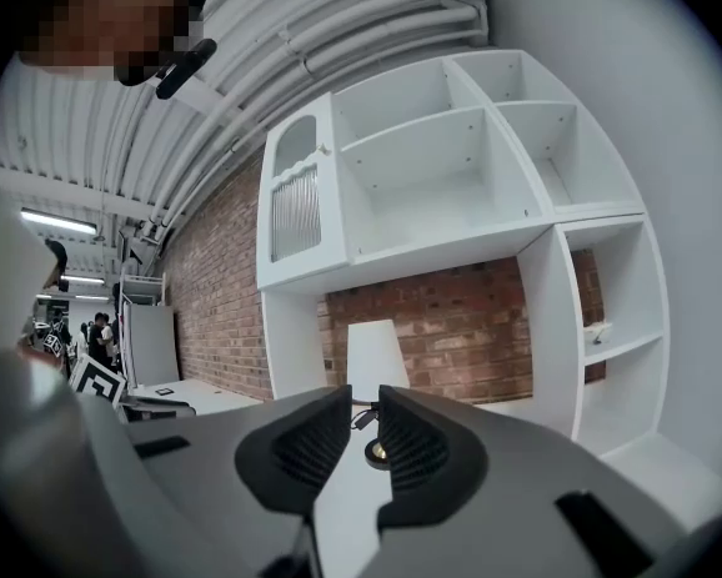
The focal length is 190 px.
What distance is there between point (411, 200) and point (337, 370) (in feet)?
2.35

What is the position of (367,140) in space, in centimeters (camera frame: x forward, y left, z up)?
(41.9, -1.6, 38.7)

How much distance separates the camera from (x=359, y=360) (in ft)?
1.38

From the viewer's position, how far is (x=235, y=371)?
107.6 cm

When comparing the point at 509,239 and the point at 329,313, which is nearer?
the point at 509,239

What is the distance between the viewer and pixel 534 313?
0.39m

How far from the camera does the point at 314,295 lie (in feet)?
2.39

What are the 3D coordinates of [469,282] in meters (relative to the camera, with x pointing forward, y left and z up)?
(0.570, -0.356, 0.022)

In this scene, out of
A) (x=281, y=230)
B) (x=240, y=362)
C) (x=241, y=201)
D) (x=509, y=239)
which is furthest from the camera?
(x=241, y=201)

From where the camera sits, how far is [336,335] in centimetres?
76.3

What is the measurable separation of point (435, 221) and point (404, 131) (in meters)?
0.29

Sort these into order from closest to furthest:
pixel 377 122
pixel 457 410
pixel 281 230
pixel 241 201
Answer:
pixel 457 410, pixel 281 230, pixel 377 122, pixel 241 201

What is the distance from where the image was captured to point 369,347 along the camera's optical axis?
0.42 metres

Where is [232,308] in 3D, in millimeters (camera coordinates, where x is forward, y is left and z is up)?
(1122, 855, -130)

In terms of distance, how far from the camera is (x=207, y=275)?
1.35 metres

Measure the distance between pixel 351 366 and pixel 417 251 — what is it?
0.30 metres

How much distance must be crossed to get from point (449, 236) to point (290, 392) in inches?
23.31

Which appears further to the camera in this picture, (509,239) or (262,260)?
(262,260)

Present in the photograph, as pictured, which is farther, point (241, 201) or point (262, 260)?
point (241, 201)

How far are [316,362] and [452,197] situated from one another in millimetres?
747

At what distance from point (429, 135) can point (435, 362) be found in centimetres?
69.1

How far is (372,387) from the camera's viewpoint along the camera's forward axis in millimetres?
385

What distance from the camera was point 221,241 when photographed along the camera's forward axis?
128.2cm
